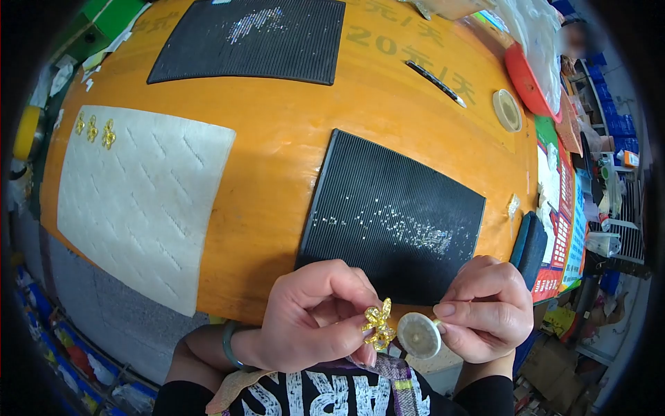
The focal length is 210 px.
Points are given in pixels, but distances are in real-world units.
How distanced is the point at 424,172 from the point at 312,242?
0.13 meters

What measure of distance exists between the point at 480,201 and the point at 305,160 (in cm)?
20.5

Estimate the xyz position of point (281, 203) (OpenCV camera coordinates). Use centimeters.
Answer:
(-4.1, -1.1, 17.0)

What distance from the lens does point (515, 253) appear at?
0.772ft

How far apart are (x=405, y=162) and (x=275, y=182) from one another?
119 mm

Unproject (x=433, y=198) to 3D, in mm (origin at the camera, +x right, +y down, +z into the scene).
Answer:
(102, -19, 197)

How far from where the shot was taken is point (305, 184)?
0.17 metres

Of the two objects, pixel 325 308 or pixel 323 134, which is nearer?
pixel 325 308

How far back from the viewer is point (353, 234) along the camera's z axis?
0.593 feet

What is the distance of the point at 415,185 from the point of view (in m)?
0.19

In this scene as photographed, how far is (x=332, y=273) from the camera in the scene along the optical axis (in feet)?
0.39

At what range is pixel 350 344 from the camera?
10.1 centimetres

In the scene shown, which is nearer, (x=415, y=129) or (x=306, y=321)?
(x=306, y=321)

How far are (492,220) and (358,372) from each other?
247 mm

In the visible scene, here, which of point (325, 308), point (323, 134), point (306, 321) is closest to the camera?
point (306, 321)

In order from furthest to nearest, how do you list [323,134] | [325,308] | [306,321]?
[323,134] → [325,308] → [306,321]

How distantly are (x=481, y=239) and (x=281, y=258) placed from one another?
0.783 feet

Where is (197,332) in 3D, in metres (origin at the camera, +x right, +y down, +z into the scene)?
(-0.188, 0.159, 0.221)

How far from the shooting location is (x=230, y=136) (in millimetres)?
145

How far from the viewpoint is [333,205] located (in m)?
0.17

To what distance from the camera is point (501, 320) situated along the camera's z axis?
3.22 inches

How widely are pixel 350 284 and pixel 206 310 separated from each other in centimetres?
14.4

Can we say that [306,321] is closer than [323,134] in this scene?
Yes
